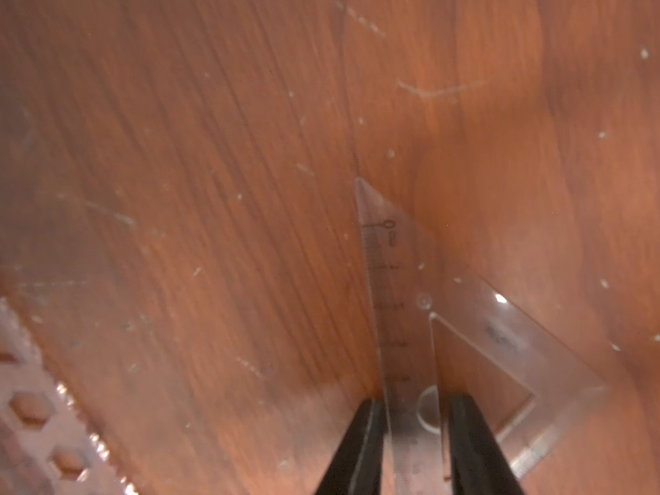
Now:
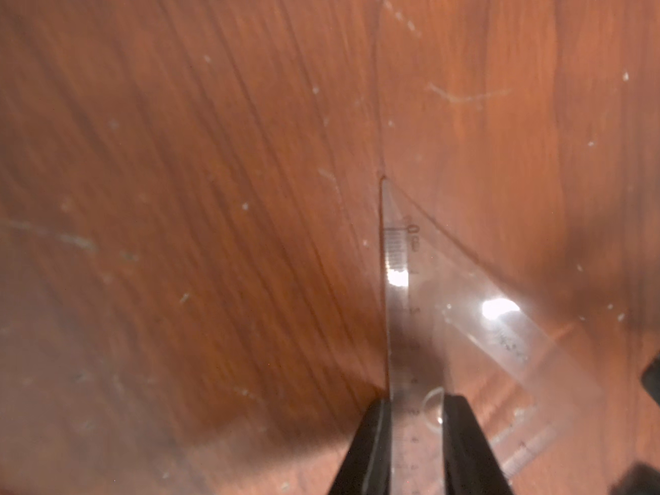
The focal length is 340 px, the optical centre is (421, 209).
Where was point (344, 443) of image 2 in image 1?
[335, 438]
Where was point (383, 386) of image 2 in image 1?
[373, 383]
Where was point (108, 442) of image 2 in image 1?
[149, 385]
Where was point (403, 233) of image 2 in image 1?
[379, 228]
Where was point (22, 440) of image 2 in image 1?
[96, 370]
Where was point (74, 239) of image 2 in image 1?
[124, 217]
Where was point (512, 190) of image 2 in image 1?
[501, 189]
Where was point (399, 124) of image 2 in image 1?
[369, 121]
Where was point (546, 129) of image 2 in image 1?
[537, 121]
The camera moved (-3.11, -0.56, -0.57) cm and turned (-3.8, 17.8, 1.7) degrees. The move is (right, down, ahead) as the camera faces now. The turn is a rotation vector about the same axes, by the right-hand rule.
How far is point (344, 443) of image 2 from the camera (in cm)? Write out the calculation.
Same point in image 1: (335, 438)
Lens distortion: small, but non-square pixels can throw off triangulation
Depth by eye ≈ 9.8 cm
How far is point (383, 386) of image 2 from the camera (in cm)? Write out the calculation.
Same point in image 1: (373, 383)
Lens distortion: small, but non-square pixels can throw off triangulation
Depth by eye ≈ 9.6 cm
